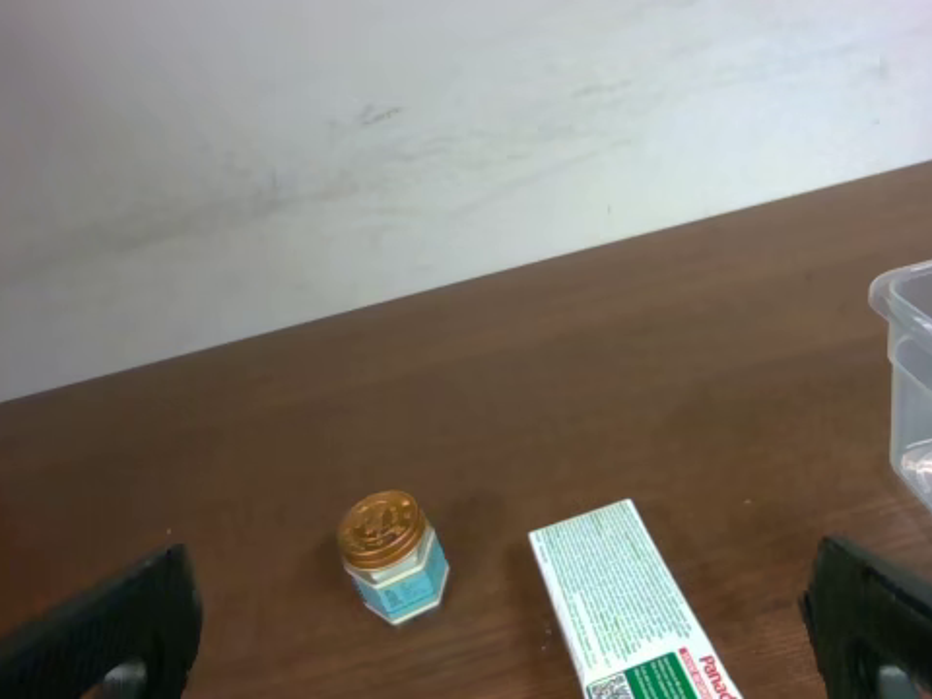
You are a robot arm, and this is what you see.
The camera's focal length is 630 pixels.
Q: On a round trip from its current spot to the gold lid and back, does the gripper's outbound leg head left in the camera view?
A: Yes
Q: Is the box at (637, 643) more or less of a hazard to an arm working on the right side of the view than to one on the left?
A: More
